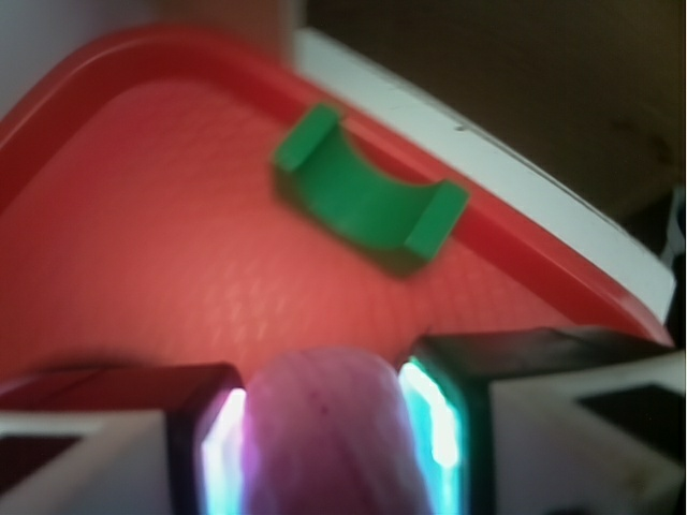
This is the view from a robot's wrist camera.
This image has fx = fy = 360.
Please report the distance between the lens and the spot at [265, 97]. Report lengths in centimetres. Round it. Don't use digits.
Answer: Fifteen centimetres.
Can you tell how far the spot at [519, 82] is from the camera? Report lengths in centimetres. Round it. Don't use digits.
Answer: Nineteen centimetres.
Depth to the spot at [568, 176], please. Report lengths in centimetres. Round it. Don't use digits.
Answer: Twenty-two centimetres.
